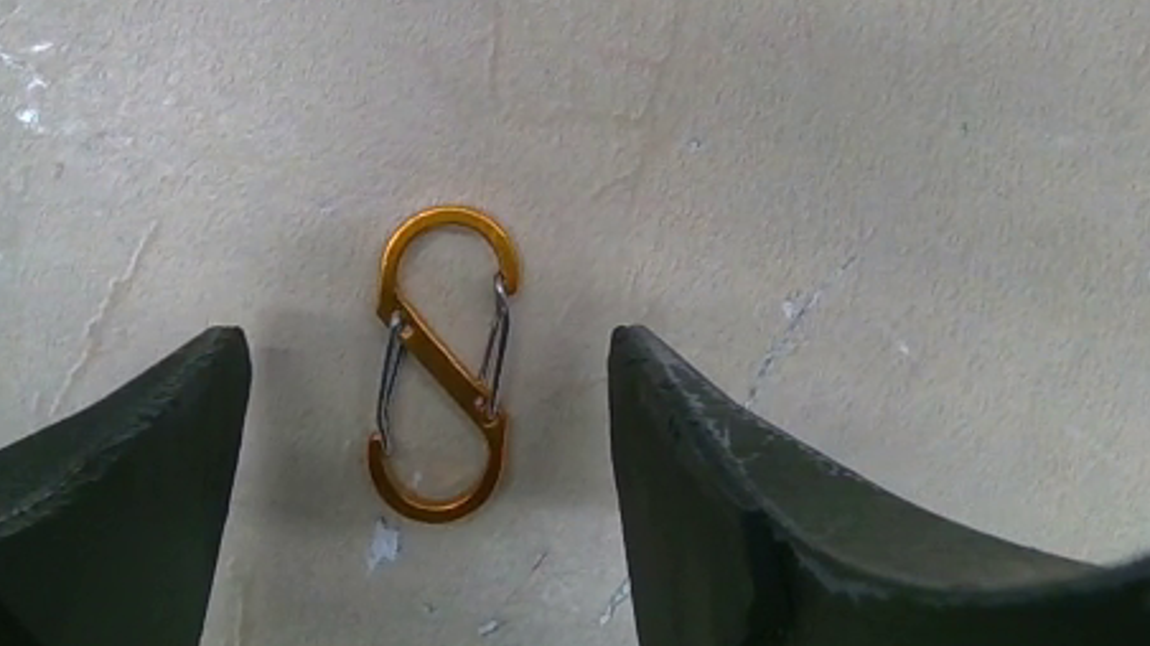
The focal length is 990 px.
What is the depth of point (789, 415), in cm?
16.6
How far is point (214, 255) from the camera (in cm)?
16.1
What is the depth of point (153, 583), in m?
0.102
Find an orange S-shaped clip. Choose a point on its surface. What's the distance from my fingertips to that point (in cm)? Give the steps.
Where the fingertips would meet: at (425, 351), depth ≈ 14.8 cm
Orange S-shaped clip: at (477, 392), depth ≈ 16.2 cm
Forward = object depth - fingertip depth = 16.2 - 14.8 = 1.4 cm
Right of the fingertips ≈ 0.8 cm
Down from the fingertips ≈ 0.9 cm
Straight-line distance = sqrt(forward^2 + right^2 + down^2) = sqrt(1.4^2 + 0.8^2 + 0.9^2) = 1.8 cm
